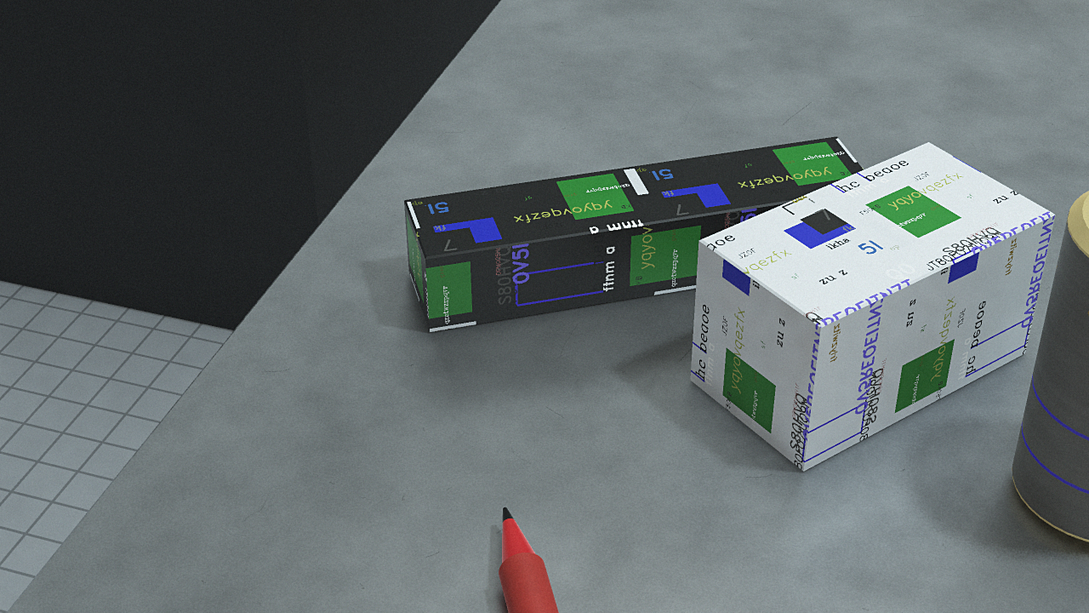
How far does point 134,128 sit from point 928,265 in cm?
119.0

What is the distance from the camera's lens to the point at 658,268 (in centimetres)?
70.7

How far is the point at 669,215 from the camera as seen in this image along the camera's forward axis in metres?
0.696

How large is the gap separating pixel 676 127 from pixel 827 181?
134 mm

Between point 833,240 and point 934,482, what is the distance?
100 millimetres

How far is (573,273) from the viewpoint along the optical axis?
697mm

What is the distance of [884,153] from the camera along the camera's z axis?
811 millimetres

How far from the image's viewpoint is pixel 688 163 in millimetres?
730

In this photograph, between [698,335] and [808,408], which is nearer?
[808,408]

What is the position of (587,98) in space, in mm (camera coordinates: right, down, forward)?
(23, -110, 858)

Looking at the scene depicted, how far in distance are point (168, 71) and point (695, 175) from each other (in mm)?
987

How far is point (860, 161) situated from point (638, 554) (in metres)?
0.296

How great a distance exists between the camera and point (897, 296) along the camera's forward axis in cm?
60.2

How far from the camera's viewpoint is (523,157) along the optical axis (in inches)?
31.88

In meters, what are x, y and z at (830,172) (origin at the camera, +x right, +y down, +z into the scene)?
(0.127, -0.060, 0.723)

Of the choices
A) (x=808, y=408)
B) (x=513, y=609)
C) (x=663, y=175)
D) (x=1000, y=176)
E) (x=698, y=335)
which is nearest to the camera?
(x=513, y=609)

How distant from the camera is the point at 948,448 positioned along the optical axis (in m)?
0.635

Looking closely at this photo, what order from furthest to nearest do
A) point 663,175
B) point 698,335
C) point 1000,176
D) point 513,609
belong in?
1. point 1000,176
2. point 663,175
3. point 698,335
4. point 513,609

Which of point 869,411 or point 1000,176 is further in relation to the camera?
point 1000,176

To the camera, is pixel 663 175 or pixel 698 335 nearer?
pixel 698 335

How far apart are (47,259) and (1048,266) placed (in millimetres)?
1322

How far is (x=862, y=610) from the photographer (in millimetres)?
567

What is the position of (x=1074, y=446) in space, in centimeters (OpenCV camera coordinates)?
(18.6, 4.9, 57.0)
